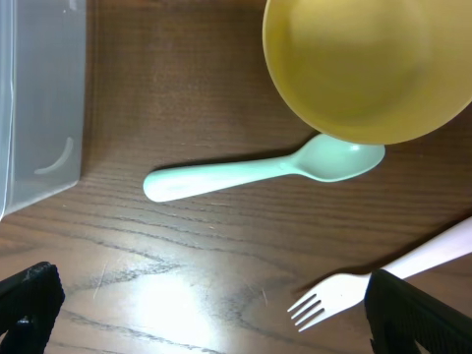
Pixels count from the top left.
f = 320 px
Question: Imagine wiping the image blank with a sideways stroke beginning at the left border. Does the yellow bowl at x=381, y=64 vanish ahead of the centre point?
Answer: no

Question: Suppose two grippers wait at opposite side edges of the image. Which one, right or left, has the longer reach to the yellow bowl at x=381, y=64?
Answer: left

